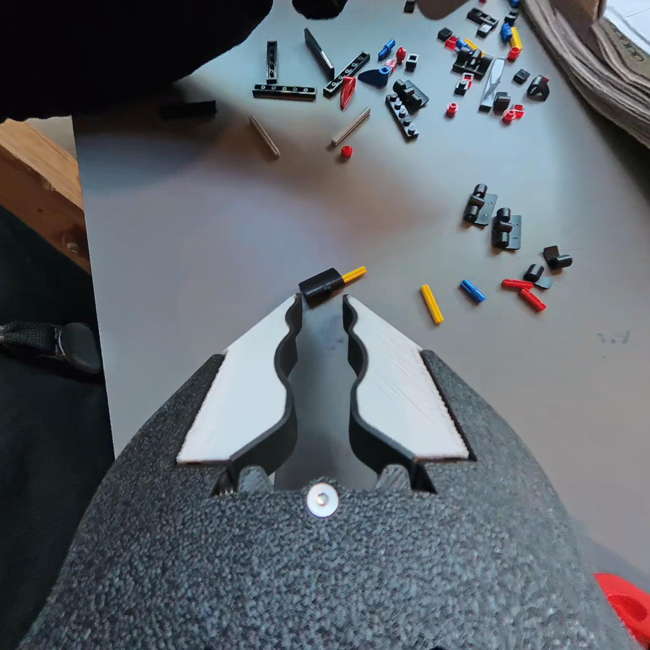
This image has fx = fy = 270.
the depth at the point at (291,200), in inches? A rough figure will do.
I'd estimate 7 in.
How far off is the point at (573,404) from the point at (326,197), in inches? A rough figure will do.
~7 in
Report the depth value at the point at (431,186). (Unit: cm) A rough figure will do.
It's about 18 cm away.
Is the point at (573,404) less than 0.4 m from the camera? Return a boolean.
true
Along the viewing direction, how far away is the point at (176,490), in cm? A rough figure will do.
Somewhere near 6 cm.
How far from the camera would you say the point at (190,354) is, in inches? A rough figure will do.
About 6 in from the camera.
